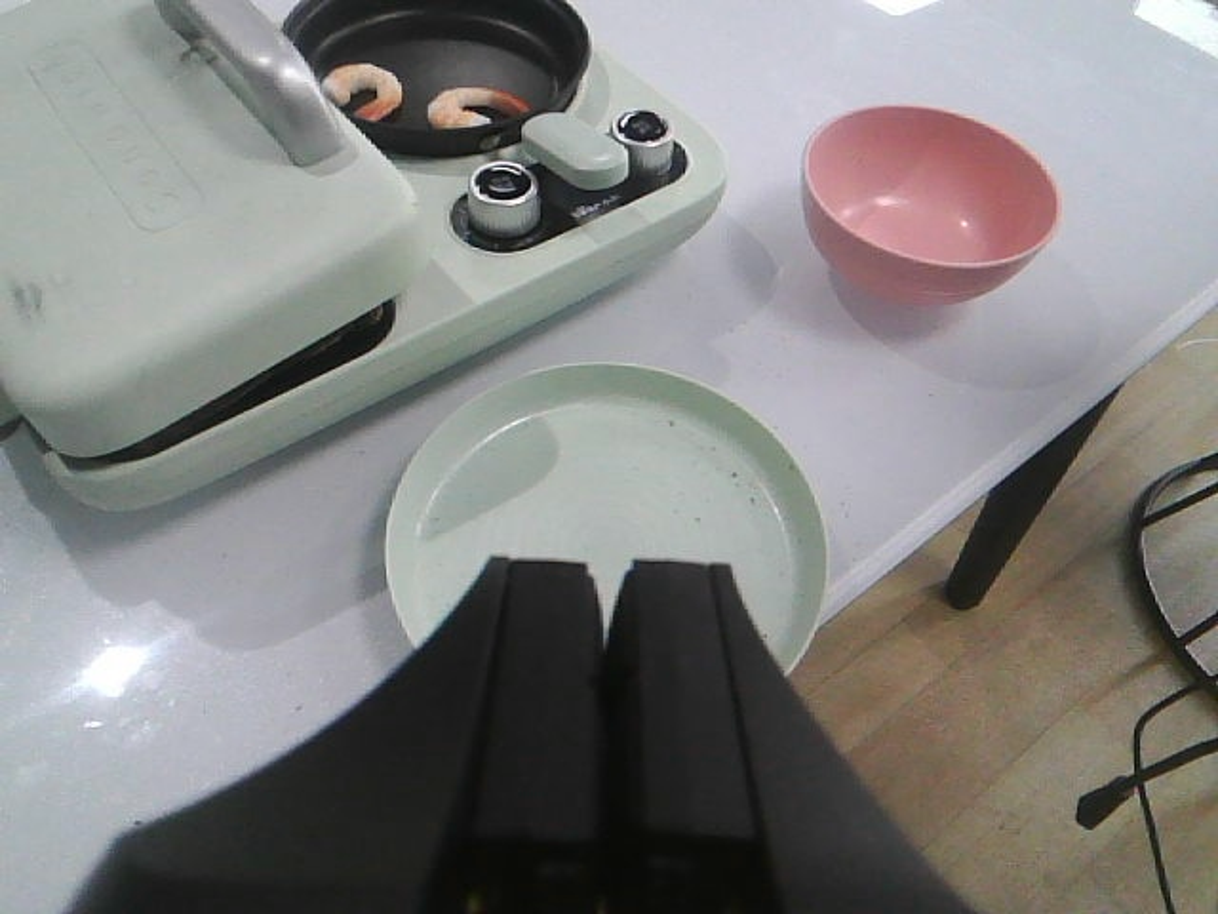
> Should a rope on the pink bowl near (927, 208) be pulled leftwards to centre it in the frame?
Yes
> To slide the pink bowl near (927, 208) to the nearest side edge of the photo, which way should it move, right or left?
Right
